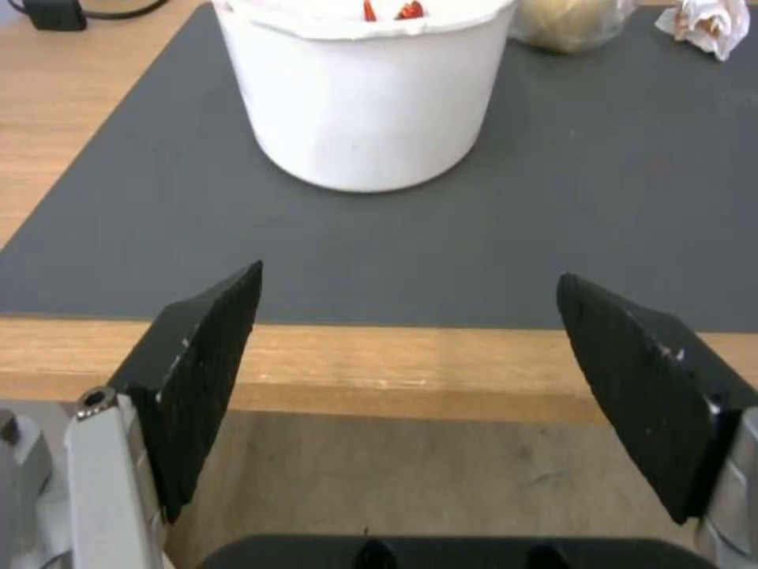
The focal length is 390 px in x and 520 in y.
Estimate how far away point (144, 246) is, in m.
0.22
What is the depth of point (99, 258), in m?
0.22
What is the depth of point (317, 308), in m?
0.20
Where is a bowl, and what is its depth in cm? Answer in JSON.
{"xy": [360, 86], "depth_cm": 19.5}
